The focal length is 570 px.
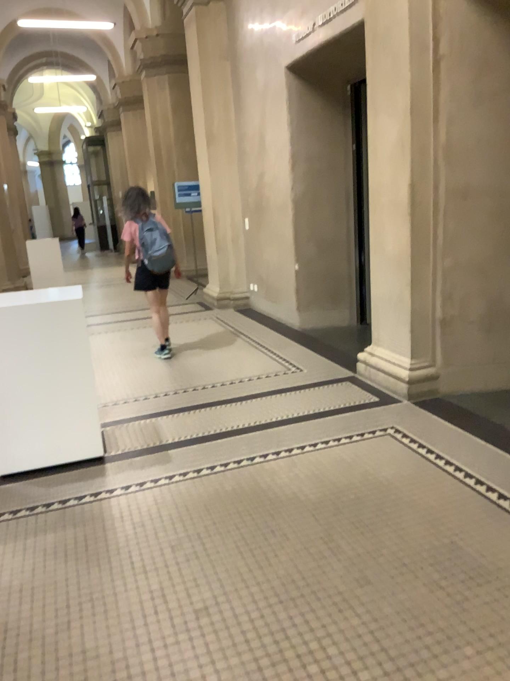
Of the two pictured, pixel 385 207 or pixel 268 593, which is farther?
pixel 385 207

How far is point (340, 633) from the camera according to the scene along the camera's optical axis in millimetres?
1926

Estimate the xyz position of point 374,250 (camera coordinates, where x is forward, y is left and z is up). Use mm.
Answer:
(4359, -931, 639)

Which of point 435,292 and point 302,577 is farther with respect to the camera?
point 435,292

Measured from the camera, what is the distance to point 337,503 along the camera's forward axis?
273 cm

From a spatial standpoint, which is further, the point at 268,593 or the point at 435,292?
the point at 435,292

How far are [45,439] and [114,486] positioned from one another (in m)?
0.59

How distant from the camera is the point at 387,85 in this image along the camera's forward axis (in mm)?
3818

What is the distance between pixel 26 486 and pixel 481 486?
239 centimetres

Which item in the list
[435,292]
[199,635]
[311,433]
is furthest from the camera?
[435,292]

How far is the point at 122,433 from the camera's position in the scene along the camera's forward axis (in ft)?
12.2

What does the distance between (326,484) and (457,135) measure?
2.43 meters

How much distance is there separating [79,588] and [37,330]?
1.49 metres

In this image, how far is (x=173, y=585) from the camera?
2.22 m

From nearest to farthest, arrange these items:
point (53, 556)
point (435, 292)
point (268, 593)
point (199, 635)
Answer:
point (199, 635)
point (268, 593)
point (53, 556)
point (435, 292)

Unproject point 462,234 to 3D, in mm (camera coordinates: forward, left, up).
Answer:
(3883, -1431, 678)

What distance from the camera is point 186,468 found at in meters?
3.20

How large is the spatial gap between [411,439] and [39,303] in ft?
7.52

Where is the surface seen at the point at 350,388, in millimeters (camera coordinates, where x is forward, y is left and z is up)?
(4297, -736, -420)

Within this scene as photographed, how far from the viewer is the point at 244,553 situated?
2.39 m

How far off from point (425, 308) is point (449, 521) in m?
1.86

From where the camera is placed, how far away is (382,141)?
399 cm

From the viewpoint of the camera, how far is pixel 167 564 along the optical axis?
2357 millimetres
